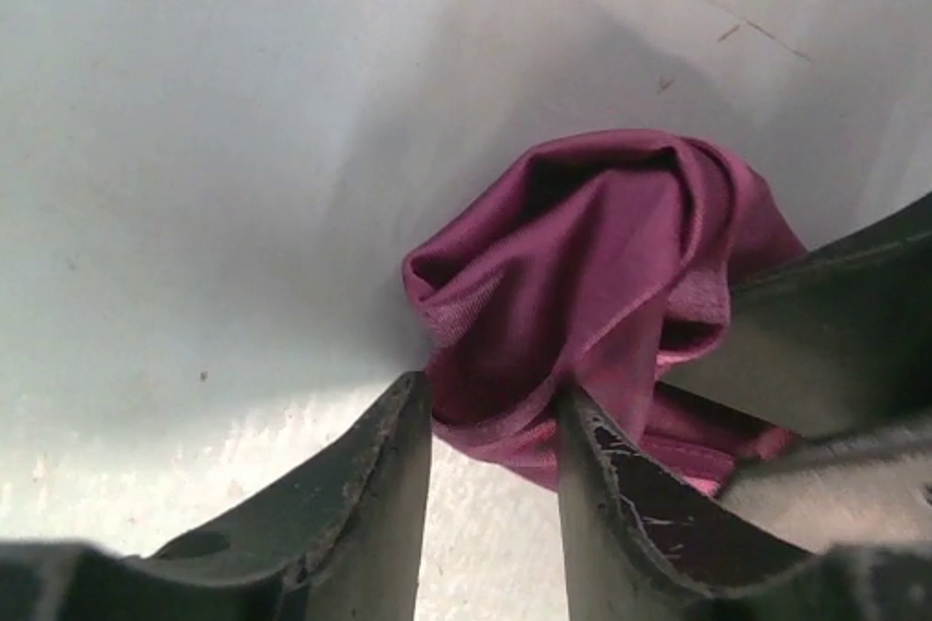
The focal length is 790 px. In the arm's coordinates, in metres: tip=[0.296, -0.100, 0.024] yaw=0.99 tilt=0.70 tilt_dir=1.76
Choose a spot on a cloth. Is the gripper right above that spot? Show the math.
Cloth: at (570, 282)
Spot straight below the gripper: (474, 390)
Offset right in the image ≈ 0.019 m
Offset up in the image ≈ 0.021 m
Image right, in the arm's axes = (cos(yaw), sin(yaw)) = (cos(0.99), sin(0.99)) = (0.549, 0.836)
Image up, in the arm's axes = (-sin(yaw), cos(yaw)) = (-0.836, 0.549)
Move = offset right × image right + offset up × image up = 0.019 × (0.549, 0.836) + 0.021 × (-0.836, 0.549) = (-0.007, 0.027) m
Target = tip + move = (0.296, -0.100) + (-0.007, 0.027) = (0.289, -0.073) m
Distance to move = √((-0.007)² + 0.027²) = 0.028 m
Lined up (within 0.02 m)? 0.028 ≥ 0.02, so no
